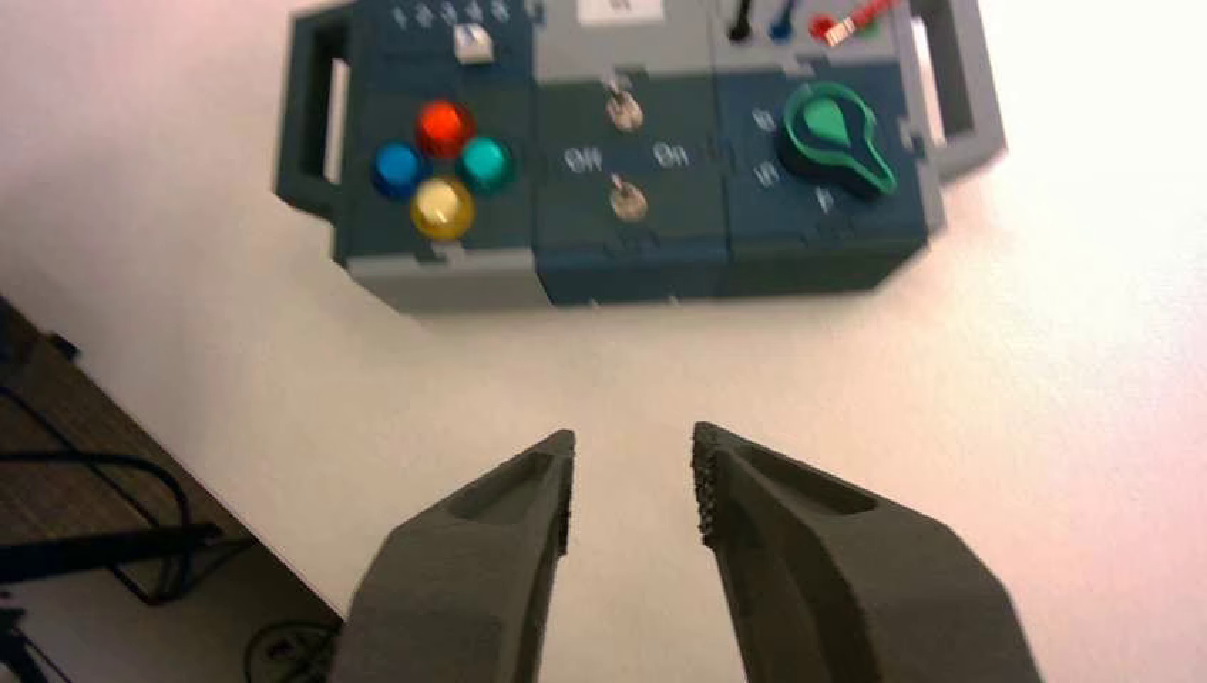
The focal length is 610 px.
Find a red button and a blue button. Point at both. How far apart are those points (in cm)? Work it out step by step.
Red button: at (446, 127), depth ≈ 31.9 cm
Blue button: at (400, 164), depth ≈ 31.7 cm
Offset in the image plane ≈ 3.1 cm
Depth offset = 31.9 − 31.7 = 0.2 cm
Total distance = √(offset in the image plane² + depth offset²) = √(3.1² + 0.2²) = 3.1 cm
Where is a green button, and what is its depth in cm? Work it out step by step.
Pixel: (484, 164)
Edge pixels: (465, 145), (504, 184)
Size in pixels = √((504 − 465)² + (184 − 145)²) = 55 px
Physical size ≈ 2.9 cm
Distance = focal length × physical size / size in pixels = 610 × 2.9 / 55 = 32.2 cm
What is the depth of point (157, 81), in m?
0.455
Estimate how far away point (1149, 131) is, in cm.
39.1
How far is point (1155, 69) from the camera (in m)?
0.401
